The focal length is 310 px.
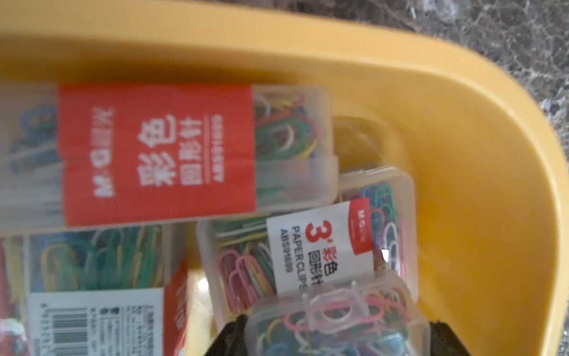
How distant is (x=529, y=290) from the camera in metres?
0.072

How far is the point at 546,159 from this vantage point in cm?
5.7

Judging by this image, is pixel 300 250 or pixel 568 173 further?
pixel 300 250

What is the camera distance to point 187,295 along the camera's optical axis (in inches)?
4.68

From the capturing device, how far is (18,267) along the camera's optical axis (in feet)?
0.309

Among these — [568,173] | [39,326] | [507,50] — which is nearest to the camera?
[568,173]

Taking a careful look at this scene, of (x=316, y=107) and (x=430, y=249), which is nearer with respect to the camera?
(x=316, y=107)

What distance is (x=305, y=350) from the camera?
0.081 meters

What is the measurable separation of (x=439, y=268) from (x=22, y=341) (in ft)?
0.398

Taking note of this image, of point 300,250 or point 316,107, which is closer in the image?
point 316,107

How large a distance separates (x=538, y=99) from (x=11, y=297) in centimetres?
19.7

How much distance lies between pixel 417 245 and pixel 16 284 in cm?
11.9

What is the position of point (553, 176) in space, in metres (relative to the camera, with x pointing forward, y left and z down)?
(0.059, -0.057, 0.000)

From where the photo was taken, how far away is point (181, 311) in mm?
108

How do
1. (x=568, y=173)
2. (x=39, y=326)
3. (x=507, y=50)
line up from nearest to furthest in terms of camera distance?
1. (x=568, y=173)
2. (x=39, y=326)
3. (x=507, y=50)

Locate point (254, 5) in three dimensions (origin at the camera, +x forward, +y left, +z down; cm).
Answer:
(10.6, 1.0, -5.4)

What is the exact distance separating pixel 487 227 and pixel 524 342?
2.8cm

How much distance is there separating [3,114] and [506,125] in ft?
0.297

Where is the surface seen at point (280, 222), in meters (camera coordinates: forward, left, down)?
(0.095, 0.000, 0.012)

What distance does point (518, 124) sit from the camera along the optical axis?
55mm

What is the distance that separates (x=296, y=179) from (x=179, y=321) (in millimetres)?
68

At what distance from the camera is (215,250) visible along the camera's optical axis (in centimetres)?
9.9

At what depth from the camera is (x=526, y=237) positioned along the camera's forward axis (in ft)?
0.231
